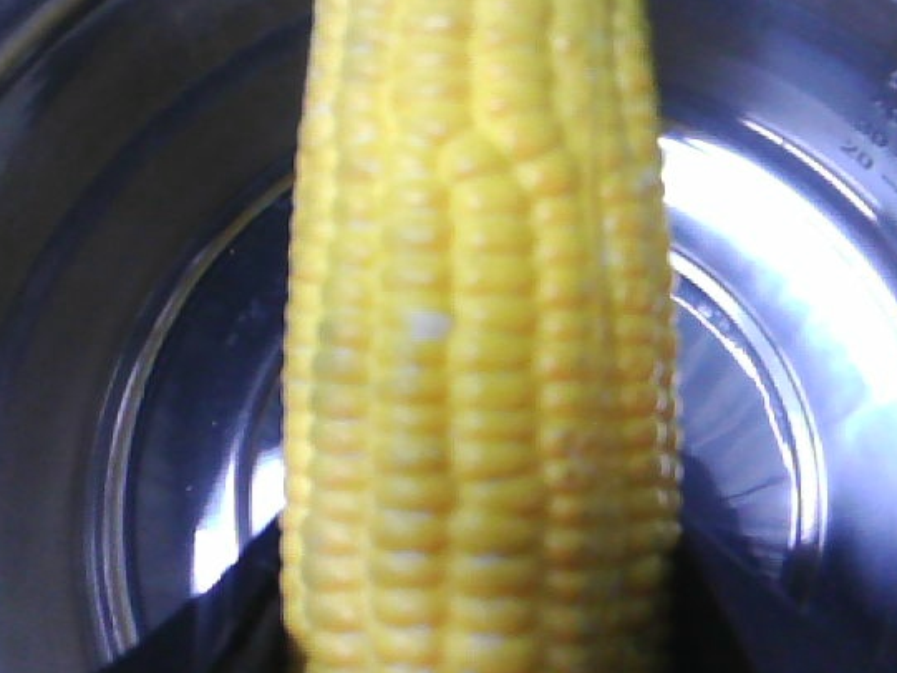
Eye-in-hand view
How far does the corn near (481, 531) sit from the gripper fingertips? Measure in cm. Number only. 4.0
